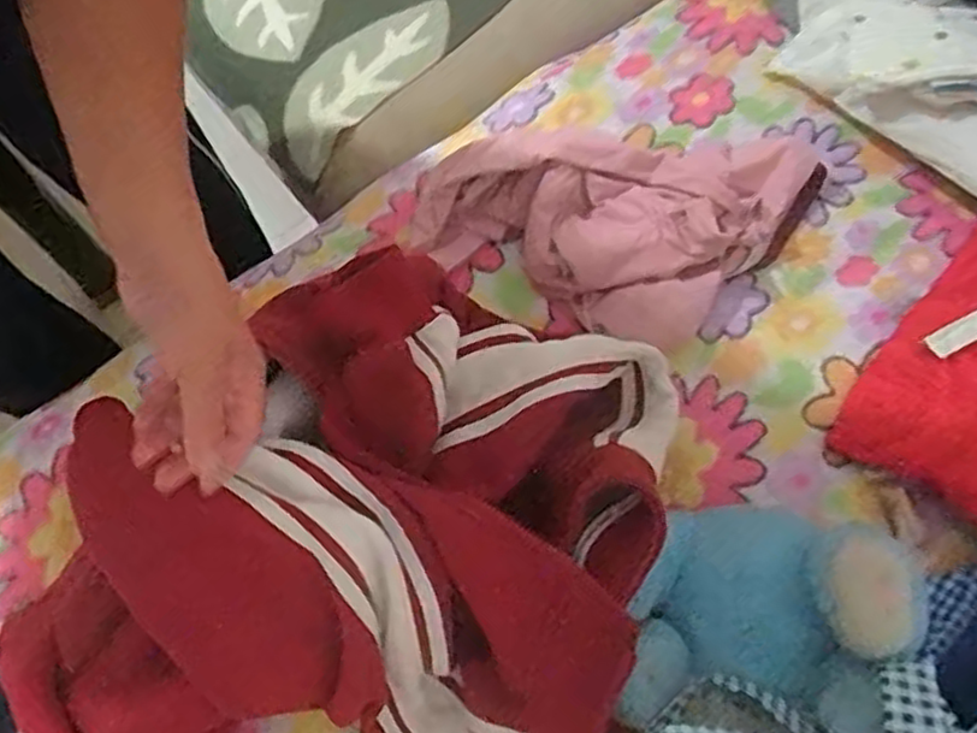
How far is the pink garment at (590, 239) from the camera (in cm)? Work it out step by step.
Opposite edges: (407, 223), (783, 242)
Actual span: about 29.7 cm
Span in the image = sqrt((783 - 407)^2 + (242 - 223)^2) = 376 px
Focal length: about 830 px
Distance from the camera = focal length * actual span / span in the image = 830 * 29.7 / 376 = 65.6 cm
